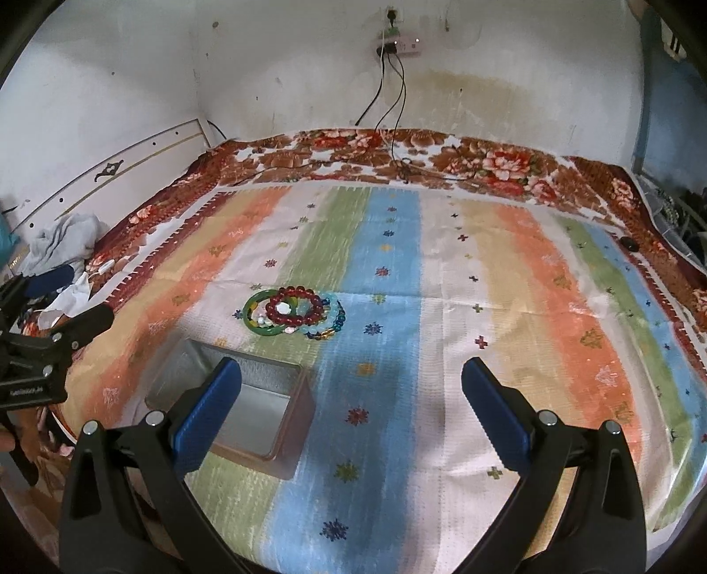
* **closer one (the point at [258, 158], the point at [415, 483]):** point at [415, 483]
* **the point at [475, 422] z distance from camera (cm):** 23.0
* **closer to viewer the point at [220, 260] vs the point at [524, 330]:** point at [524, 330]
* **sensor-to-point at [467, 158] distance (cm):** 80.1
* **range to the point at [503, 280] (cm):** 39.4
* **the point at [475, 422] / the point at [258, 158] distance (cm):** 105.1
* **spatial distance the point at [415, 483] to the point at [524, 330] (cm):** 25.0
